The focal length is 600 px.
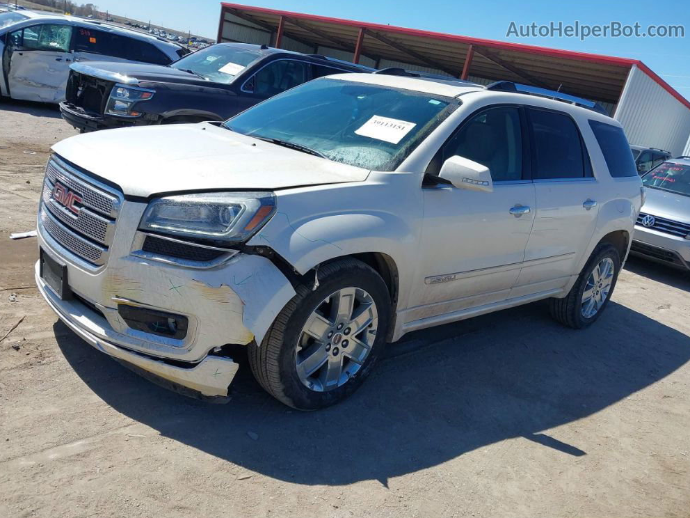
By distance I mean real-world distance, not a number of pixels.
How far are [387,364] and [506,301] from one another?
112 centimetres

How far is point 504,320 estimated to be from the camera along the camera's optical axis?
18.6 ft

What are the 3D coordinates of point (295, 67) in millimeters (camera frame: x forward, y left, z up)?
(8885, 719, 2801)

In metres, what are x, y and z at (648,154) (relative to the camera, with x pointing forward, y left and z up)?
(13.52, -6.84, 2.34)

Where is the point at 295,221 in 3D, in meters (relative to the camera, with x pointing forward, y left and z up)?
(3.03, 0.25, 0.19)

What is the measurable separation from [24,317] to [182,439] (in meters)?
1.59

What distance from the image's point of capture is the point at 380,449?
327 cm

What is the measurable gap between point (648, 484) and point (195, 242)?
2.89 meters

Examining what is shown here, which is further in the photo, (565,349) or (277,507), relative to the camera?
(565,349)

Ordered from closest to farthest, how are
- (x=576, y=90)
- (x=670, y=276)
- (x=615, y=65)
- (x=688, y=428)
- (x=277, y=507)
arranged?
(x=277, y=507) → (x=688, y=428) → (x=670, y=276) → (x=615, y=65) → (x=576, y=90)

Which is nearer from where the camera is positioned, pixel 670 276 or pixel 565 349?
pixel 565 349

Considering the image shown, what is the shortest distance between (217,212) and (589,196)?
341 centimetres

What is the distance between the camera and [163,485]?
8.90 feet

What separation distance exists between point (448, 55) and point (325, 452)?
20.6 meters

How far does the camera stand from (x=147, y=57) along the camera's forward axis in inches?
503

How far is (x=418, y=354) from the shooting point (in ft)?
14.9

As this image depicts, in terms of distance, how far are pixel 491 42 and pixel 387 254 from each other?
16605 millimetres

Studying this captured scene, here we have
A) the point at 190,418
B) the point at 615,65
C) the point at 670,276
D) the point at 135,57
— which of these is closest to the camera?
the point at 190,418

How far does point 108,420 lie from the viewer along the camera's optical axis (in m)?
3.10

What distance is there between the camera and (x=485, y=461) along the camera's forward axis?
3374 millimetres

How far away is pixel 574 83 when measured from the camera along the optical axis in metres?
19.8

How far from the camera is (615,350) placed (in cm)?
552

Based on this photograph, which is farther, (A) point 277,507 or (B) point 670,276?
(B) point 670,276
